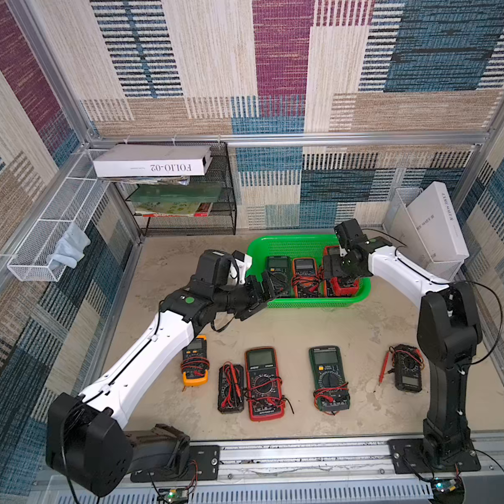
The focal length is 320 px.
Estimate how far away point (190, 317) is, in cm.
53.8
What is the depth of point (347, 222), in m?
0.800
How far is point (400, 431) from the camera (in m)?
0.796
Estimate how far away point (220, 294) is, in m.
0.646
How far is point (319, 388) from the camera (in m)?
0.830
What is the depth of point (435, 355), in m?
0.557
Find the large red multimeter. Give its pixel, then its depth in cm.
(263, 383), 83.0 cm
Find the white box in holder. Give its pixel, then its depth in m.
(433, 215), 0.983 m
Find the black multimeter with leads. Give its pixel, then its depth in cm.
(230, 376), 83.9 cm
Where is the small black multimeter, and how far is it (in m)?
(400, 383), 0.833 m
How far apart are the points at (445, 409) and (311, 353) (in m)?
0.363
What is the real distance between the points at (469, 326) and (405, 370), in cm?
34.3
